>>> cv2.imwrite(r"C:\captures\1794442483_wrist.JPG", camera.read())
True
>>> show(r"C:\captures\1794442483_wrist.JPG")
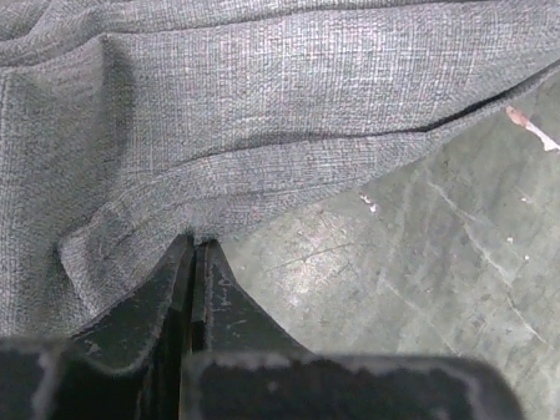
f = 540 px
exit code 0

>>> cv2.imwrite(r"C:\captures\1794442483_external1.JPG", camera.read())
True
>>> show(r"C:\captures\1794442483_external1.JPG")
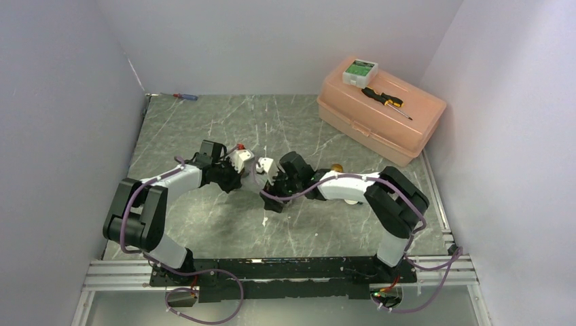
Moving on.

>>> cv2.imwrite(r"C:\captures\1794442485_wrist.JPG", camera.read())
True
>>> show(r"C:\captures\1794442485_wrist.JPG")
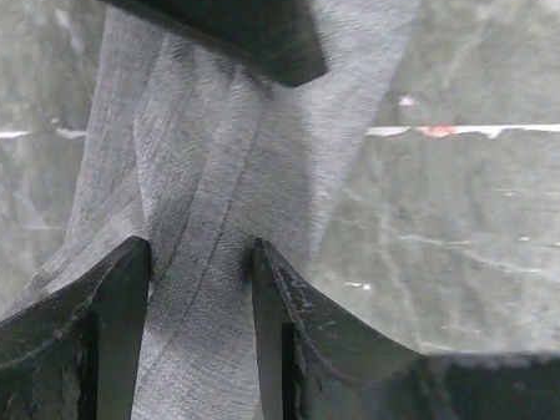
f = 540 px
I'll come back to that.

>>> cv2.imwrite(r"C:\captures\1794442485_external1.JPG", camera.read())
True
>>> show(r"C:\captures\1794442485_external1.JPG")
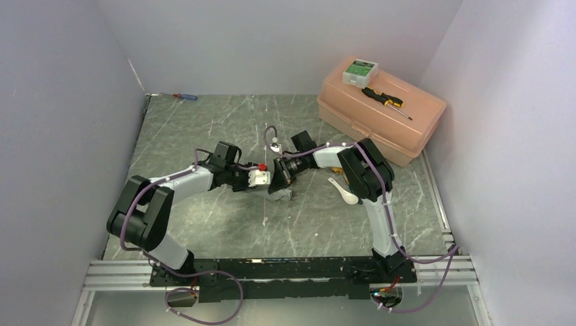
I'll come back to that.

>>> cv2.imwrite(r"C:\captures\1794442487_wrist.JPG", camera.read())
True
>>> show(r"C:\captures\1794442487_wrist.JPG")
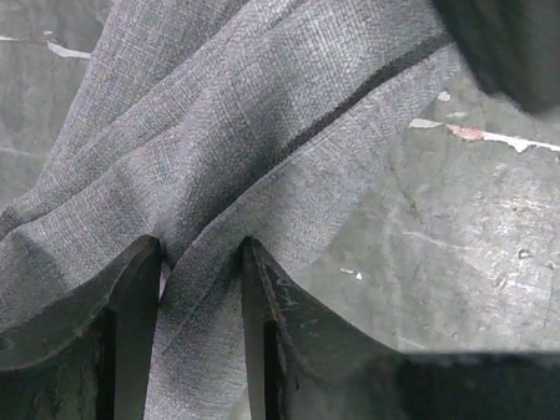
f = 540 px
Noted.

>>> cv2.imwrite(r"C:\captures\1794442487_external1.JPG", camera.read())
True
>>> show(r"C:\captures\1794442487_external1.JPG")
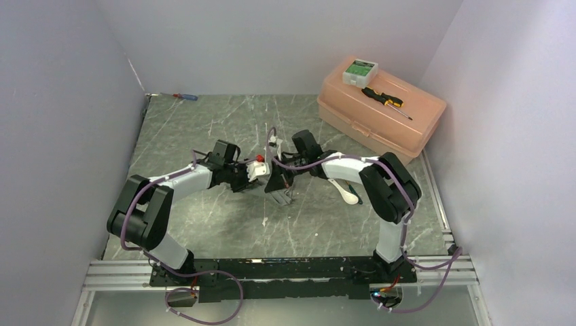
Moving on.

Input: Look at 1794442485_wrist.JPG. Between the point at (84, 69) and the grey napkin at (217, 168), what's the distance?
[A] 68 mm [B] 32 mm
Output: A
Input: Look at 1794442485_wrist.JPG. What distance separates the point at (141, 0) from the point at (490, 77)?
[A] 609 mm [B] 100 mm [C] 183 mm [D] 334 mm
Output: B
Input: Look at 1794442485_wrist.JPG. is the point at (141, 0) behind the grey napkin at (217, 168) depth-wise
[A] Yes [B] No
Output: B
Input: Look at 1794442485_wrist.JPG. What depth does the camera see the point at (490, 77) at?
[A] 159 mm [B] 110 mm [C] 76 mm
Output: A
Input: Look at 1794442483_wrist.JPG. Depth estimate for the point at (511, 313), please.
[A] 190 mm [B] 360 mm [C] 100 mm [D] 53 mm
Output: A
